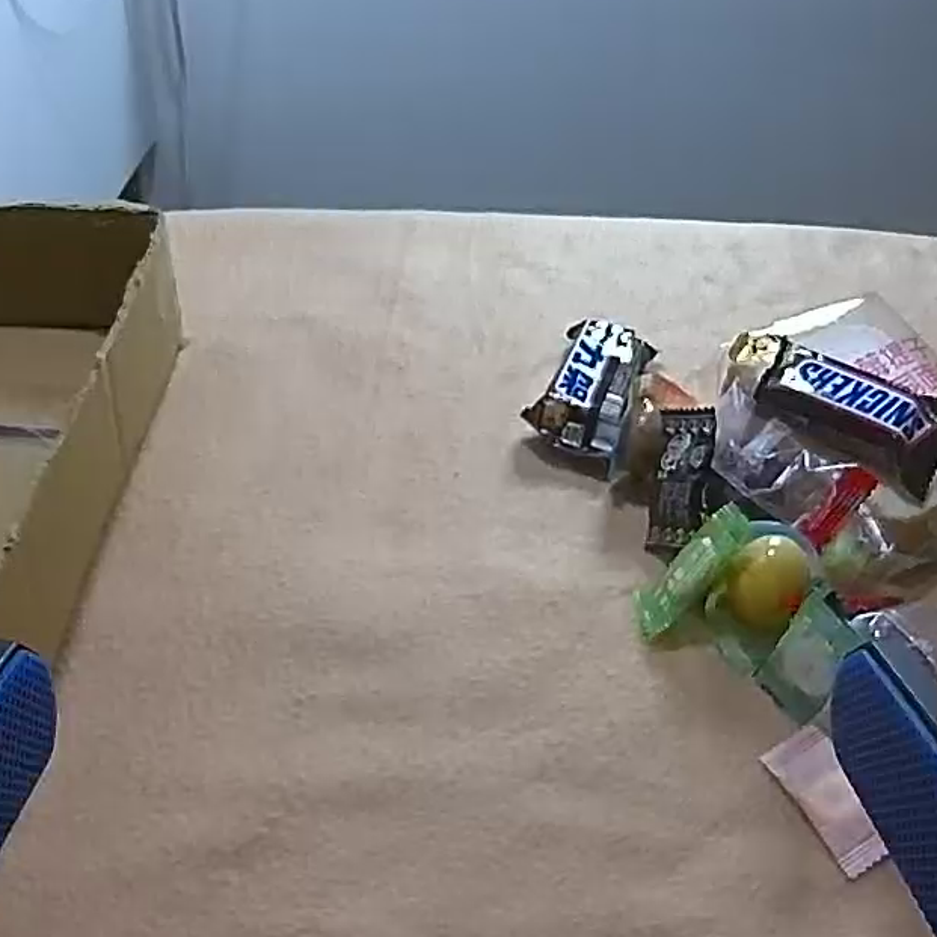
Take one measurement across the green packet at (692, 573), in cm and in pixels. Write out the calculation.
Actual size ≈ 5.0 cm
Opposite edges: (639, 630), (746, 516)
Size in pixels = √((746 − 639)² + (630 − 516)²) = 156 px
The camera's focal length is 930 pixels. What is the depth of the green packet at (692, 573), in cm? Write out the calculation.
Distance from the camera = focal length × actual size ÷ size in pixels = 930 × 5.0 ÷ 156 = 29.8 cm
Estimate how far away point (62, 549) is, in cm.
27.3
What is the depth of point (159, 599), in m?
0.297
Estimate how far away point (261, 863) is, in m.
0.225
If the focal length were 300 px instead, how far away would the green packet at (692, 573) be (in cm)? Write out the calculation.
Distance from the camera = focal length × actual size ÷ size in pixels = 300 × 5.0 ÷ 156 = 9.6 cm
